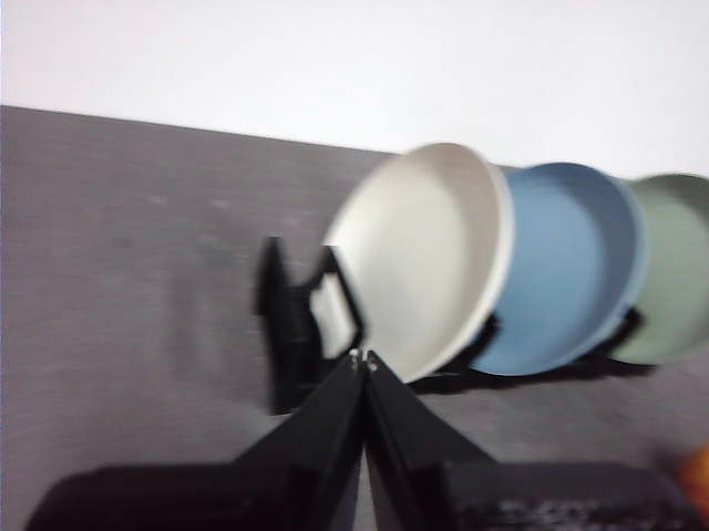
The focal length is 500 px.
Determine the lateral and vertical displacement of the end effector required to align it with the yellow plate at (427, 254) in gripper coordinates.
In the end effector's frame, pointing the fingers straight at the yellow plate at (427, 254) calls for a shift of 5.3 cm right and 6.4 cm down.

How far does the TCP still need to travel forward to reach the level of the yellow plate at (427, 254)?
The yellow plate at (427, 254) lies ahead of the gripper tips, along the gripper axis, by 27.4 cm.

